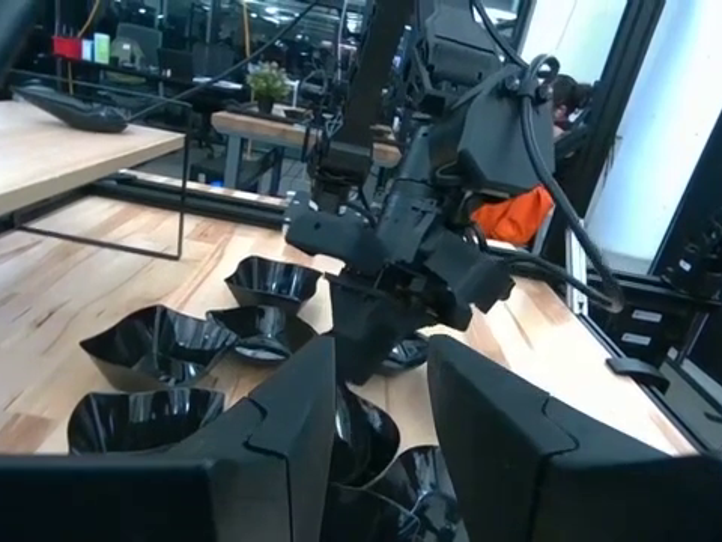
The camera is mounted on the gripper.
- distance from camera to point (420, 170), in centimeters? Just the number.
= 33.6
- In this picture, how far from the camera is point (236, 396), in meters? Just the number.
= 0.363
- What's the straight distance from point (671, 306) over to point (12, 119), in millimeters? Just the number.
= 895
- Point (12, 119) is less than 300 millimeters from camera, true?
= no
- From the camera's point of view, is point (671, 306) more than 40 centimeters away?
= yes
